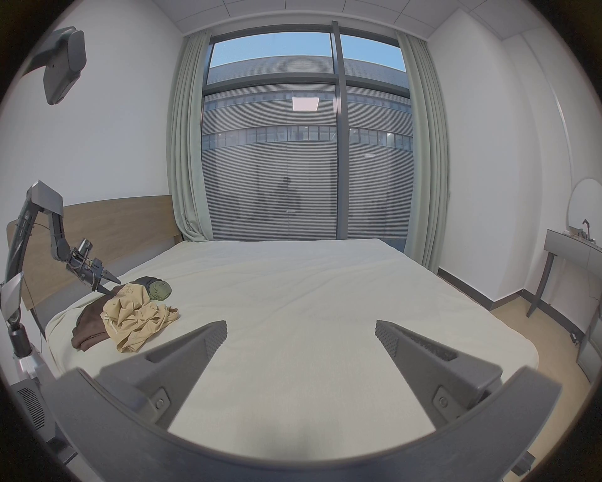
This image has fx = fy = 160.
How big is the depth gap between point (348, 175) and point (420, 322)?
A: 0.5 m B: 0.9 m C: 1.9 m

B

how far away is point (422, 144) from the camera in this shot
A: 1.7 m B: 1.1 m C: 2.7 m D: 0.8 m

B

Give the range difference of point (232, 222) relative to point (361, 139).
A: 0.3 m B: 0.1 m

A

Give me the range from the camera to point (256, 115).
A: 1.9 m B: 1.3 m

B

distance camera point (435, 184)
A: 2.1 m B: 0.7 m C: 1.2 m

C

